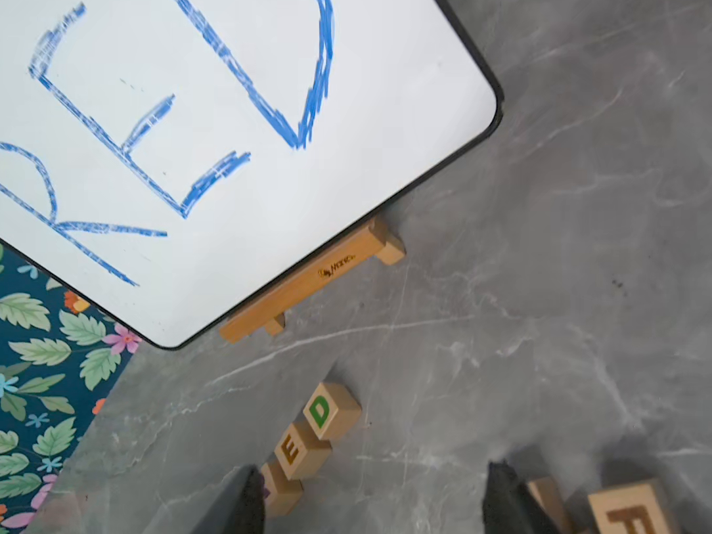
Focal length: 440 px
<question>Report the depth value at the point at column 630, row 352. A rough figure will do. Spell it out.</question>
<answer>twenty-five centimetres</answer>
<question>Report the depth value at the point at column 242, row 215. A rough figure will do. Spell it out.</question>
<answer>thirty-six centimetres</answer>
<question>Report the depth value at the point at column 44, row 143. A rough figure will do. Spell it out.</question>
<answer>thirty-three centimetres</answer>
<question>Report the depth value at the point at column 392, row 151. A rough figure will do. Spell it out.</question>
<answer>thirty-one centimetres</answer>
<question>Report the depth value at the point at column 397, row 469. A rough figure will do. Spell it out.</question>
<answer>thirty-three centimetres</answer>
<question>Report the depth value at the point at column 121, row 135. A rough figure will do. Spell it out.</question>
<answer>thirty-two centimetres</answer>
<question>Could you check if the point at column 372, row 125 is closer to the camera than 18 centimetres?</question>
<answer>nope</answer>
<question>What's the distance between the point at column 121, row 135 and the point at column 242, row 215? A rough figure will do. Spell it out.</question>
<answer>ten centimetres</answer>
